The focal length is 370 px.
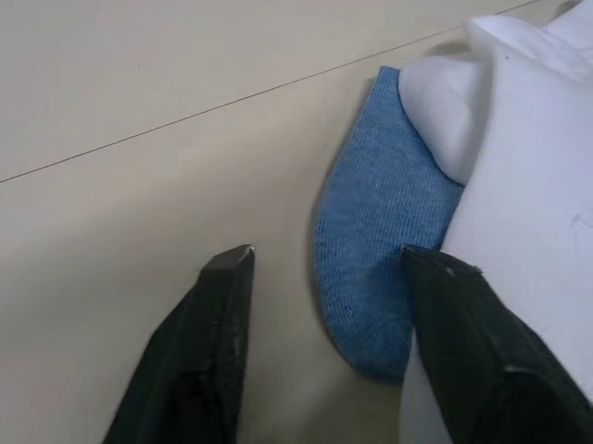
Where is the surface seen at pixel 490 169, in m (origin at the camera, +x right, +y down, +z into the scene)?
(0.053, -0.014, 0.100)

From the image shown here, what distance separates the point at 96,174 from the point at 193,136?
32 millimetres

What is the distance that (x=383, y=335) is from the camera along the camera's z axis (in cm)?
9.1

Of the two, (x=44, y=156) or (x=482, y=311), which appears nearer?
(x=482, y=311)

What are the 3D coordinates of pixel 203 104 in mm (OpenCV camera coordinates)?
(-33, -40, 128)

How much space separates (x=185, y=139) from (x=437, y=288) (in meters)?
0.089

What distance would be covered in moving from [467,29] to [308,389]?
135mm

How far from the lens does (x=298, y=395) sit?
8.8 centimetres

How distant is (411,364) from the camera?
0.084 metres

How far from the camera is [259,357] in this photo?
90 millimetres

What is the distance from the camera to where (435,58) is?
0.125 m

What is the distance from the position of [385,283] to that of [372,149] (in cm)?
4.3

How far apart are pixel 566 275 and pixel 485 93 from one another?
0.058 meters

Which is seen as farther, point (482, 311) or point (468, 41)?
point (468, 41)

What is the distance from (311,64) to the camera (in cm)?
14.7

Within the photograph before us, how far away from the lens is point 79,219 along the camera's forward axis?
10.1 cm

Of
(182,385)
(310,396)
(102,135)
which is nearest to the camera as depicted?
(182,385)

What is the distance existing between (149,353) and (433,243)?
0.076 meters

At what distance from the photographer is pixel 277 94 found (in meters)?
0.136

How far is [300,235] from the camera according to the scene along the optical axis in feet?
0.360

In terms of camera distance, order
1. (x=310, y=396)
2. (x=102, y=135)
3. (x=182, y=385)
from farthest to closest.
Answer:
1. (x=102, y=135)
2. (x=310, y=396)
3. (x=182, y=385)

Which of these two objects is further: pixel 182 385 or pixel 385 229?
pixel 385 229

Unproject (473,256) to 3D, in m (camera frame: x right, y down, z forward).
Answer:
(0.045, 0.009, 0.094)
